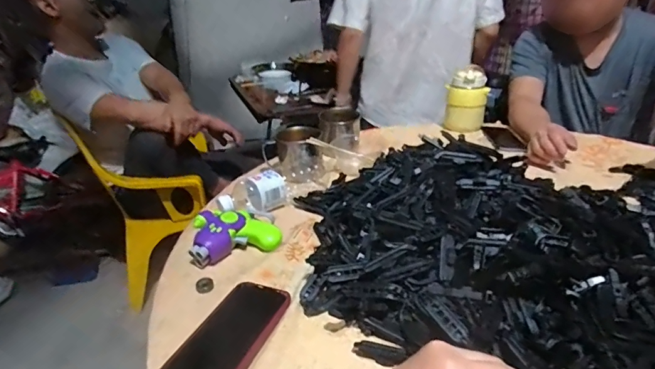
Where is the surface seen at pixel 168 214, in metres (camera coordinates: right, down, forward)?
(-0.565, 0.108, 1.461)

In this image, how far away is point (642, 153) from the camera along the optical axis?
897 mm

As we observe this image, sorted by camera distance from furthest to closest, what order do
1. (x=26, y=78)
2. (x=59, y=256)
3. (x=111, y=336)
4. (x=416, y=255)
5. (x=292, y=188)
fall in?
(x=26, y=78) → (x=59, y=256) → (x=111, y=336) → (x=292, y=188) → (x=416, y=255)

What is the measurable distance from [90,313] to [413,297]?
56.29 inches

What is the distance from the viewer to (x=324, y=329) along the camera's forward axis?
0.475m

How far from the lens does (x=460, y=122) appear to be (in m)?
1.030

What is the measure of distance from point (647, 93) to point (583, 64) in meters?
0.163

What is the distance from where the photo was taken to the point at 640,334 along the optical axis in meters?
0.411

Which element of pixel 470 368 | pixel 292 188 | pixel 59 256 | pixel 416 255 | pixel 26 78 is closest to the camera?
pixel 470 368

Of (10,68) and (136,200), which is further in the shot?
(10,68)

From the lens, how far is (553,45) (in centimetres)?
111.1

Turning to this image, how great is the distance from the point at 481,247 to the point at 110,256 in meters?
1.604

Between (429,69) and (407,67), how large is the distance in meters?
0.066

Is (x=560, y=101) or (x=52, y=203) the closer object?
(x=560, y=101)

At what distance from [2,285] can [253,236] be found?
1.448 metres

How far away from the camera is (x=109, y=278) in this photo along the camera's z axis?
160.1 cm

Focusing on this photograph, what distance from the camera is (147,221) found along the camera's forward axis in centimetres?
148.6

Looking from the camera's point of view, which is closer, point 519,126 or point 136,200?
point 519,126

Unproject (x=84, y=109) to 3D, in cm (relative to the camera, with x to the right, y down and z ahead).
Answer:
(-73.1, -22.5, 123.5)

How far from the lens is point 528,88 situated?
1077mm

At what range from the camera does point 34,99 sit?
187.6cm

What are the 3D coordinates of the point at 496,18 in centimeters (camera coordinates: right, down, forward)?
(49.0, -48.1, 119.1)

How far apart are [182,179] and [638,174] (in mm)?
1229
